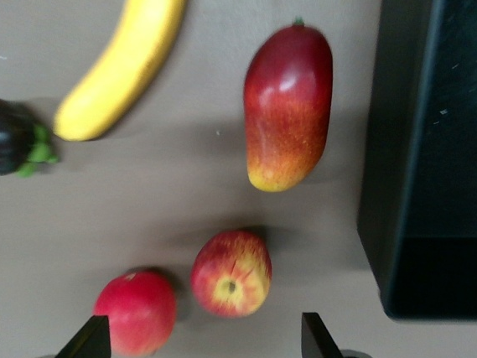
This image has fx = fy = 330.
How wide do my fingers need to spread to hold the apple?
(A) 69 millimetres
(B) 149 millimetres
A
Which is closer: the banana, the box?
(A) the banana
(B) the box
A
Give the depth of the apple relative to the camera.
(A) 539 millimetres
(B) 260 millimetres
B
